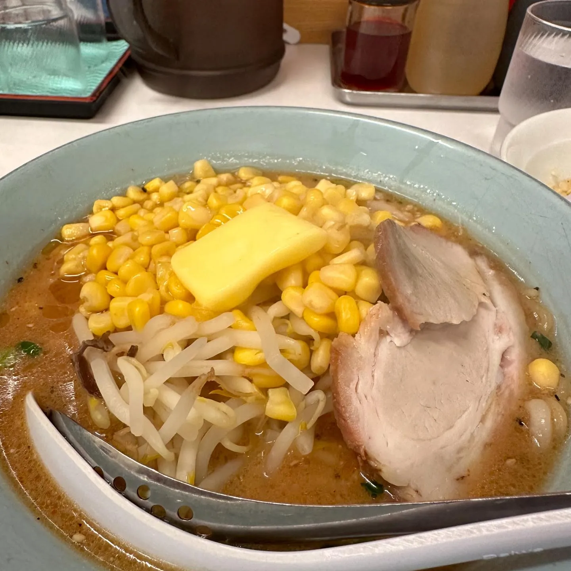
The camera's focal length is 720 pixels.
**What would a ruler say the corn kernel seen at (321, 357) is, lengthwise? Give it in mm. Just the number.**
11

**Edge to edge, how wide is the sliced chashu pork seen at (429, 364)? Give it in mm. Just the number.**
75

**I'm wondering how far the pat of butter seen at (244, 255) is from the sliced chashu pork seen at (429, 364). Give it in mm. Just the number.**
62

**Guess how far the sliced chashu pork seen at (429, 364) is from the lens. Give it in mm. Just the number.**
208

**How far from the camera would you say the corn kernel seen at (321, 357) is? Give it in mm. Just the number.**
205

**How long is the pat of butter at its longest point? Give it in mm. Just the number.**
42

